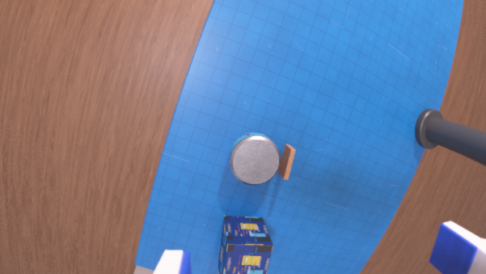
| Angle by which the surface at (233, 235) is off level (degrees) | 90 |
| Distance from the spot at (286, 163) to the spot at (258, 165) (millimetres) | 50 |
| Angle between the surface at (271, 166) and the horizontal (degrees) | 0 |
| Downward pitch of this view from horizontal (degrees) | 76 |
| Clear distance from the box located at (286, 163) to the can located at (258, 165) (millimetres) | 10 |
